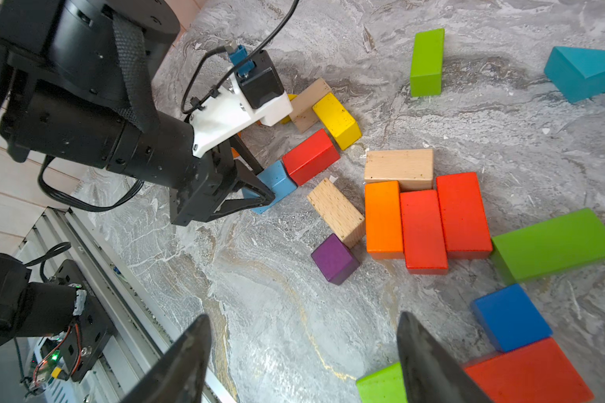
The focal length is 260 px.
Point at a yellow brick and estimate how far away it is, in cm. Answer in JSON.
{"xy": [338, 120], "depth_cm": 29.5}
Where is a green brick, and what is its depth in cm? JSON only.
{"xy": [568, 242], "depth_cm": 17.2}
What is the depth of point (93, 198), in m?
0.513
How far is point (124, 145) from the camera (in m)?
0.191
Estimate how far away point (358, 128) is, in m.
0.293
